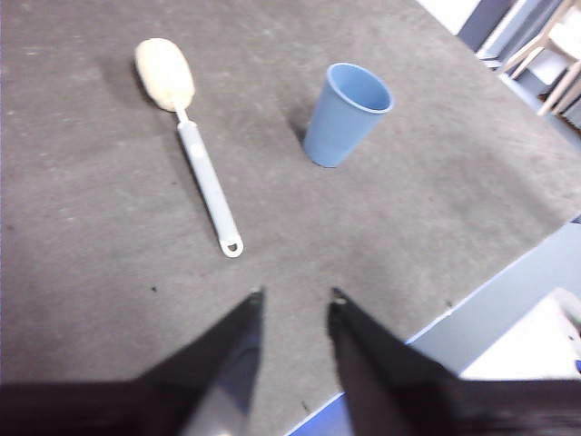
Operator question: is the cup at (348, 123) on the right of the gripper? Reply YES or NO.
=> YES
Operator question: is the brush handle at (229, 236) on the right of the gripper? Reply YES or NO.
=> NO
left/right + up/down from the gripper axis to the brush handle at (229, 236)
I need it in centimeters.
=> left 6.7, then down 8.4
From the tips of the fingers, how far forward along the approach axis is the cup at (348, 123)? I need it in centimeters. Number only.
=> 37.0
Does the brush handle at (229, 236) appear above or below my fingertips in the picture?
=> above
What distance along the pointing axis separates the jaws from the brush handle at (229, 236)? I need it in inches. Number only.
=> 10.3
